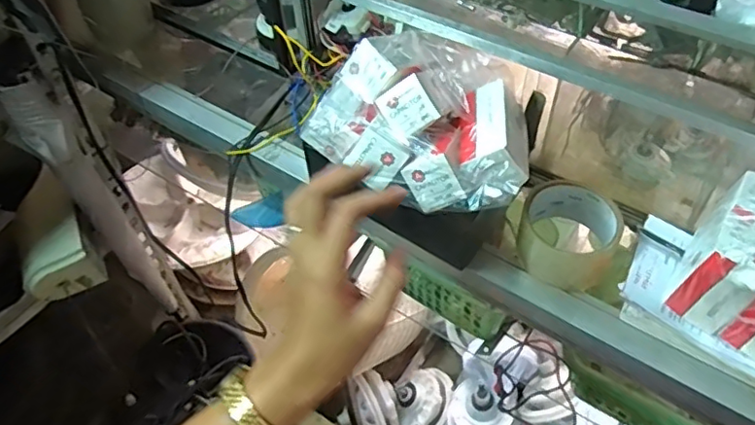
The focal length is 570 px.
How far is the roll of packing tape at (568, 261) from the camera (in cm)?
52.2
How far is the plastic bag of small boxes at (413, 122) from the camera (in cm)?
50.5
